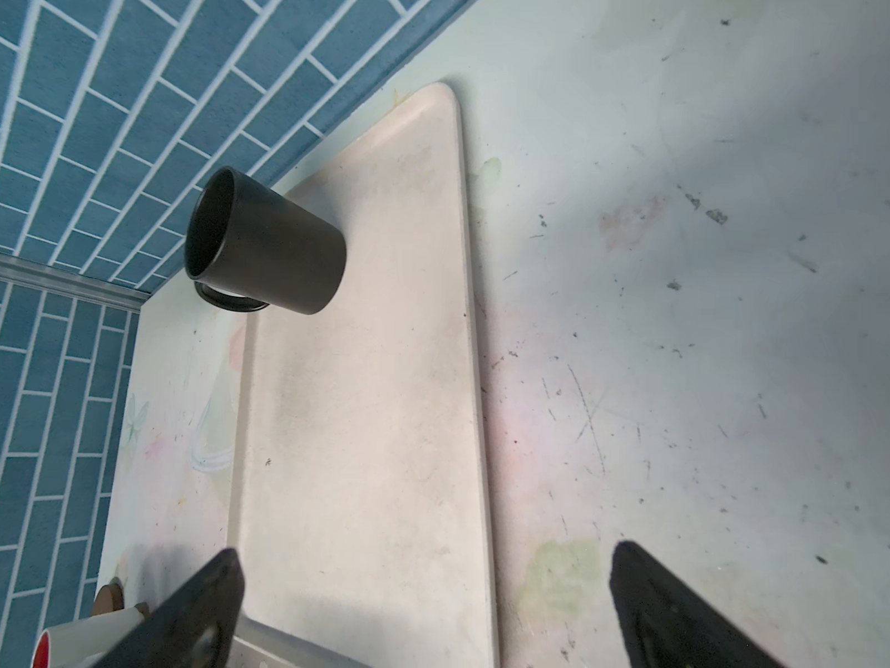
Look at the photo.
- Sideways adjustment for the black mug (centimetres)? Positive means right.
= -11.1
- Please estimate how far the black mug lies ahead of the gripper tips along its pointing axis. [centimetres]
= 21.0
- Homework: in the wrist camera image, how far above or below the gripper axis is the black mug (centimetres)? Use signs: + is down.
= -2.7
